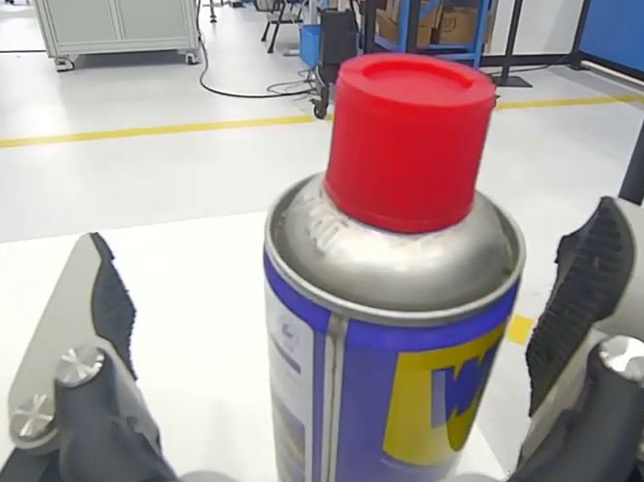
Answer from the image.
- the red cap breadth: 3.2 cm.
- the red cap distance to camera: 8.9 cm.
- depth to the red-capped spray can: 9.3 cm.
